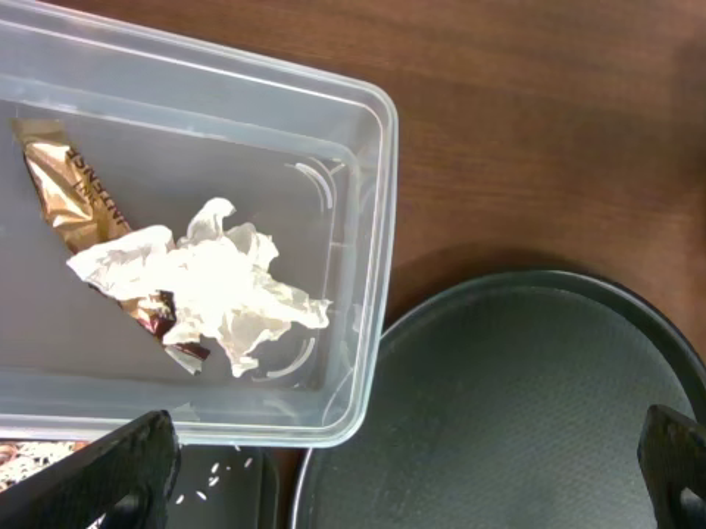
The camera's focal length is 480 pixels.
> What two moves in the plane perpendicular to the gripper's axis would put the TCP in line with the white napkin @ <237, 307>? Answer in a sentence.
It's 10.2 centimetres left and 7.3 centimetres down in the gripper's frame.
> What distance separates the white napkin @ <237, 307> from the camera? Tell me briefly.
Maybe 27.9 centimetres.
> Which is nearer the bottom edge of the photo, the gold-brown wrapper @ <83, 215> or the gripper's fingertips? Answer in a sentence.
The gripper's fingertips are nearer the bottom of the photo than the gold-brown wrapper @ <83, 215>.
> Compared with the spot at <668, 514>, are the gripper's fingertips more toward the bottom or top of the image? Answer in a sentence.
The gripper's fingertips are nearer the top of the image than the spot at <668, 514>.
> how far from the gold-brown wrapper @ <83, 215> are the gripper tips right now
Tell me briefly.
About 27.6 centimetres from the gold-brown wrapper @ <83, 215>.
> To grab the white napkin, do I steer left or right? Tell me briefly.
Easy: left.
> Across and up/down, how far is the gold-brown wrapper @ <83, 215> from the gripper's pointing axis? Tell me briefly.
The gripper should go 19.5 centimetres left and 2.4 centimetres down.
